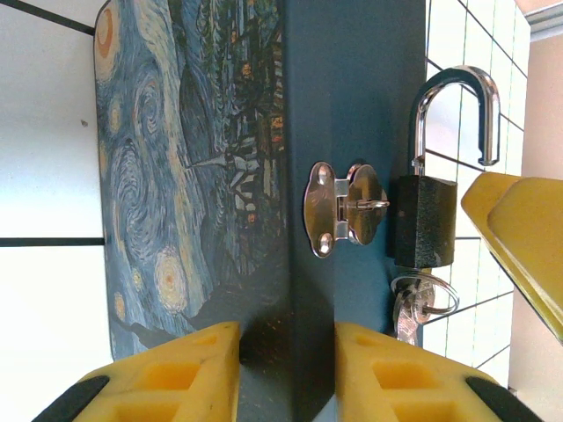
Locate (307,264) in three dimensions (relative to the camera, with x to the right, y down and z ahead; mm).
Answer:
(6, 12, 80)

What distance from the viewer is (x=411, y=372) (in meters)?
0.069

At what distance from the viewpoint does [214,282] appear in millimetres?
100

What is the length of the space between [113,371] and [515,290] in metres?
0.762

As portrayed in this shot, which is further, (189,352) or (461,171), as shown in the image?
(461,171)

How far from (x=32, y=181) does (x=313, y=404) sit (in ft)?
0.485

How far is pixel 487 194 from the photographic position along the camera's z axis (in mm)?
116

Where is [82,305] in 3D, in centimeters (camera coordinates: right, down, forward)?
(-9.5, 4.4, 16.6)

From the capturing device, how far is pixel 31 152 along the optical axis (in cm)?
15.0

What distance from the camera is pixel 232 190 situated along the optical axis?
0.090 meters

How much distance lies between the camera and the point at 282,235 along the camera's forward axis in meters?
0.078

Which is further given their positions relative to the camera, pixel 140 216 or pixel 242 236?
pixel 140 216

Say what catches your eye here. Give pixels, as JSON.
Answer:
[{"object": "padlock", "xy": [424, 220]}]

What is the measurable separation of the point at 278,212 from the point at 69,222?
0.420 feet

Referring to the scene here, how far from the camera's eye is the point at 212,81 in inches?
3.69

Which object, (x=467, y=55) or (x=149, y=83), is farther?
(x=467, y=55)

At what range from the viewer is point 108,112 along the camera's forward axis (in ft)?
0.503

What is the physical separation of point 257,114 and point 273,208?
22 mm
